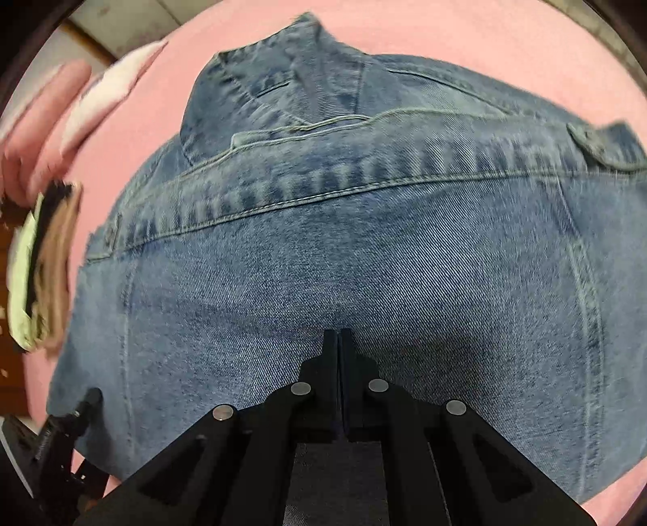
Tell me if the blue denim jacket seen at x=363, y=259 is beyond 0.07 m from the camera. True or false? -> True
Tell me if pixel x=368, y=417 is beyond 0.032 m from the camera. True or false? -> True
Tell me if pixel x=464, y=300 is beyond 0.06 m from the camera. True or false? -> True
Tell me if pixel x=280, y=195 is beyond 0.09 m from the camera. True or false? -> True
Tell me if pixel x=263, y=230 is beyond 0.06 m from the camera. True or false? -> True
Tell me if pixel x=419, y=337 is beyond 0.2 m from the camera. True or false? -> False
